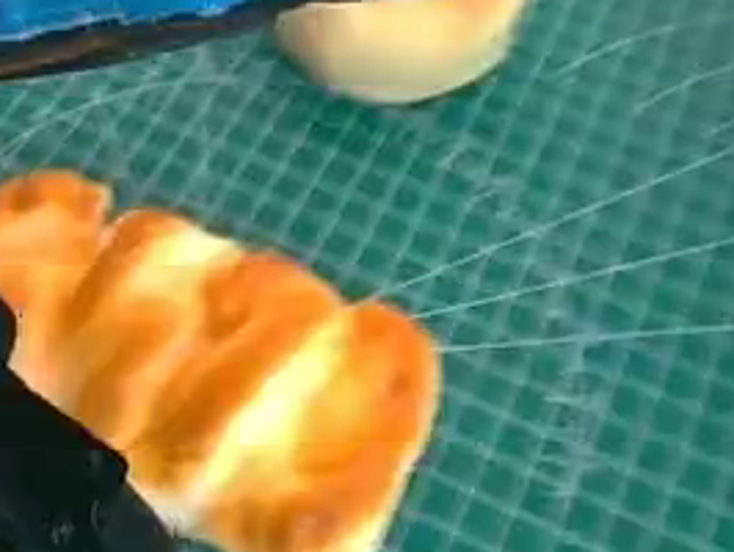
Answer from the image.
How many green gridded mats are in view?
There is one green gridded mat.
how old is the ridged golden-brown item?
Can't tell from the photo.
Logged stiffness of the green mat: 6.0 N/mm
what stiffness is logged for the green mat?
The green mat's logged stiffness is 6.0 N/mm.
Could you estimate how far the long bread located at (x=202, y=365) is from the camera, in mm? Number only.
210
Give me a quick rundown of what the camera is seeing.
A golden-brown, ridged piece that looks like bread sits at the lower left on a green gridded mat marked with pale lines. A paler, rounded item is partly cut off at the top, next to something blue with a dark edge. A black shape covers the lower left corner.
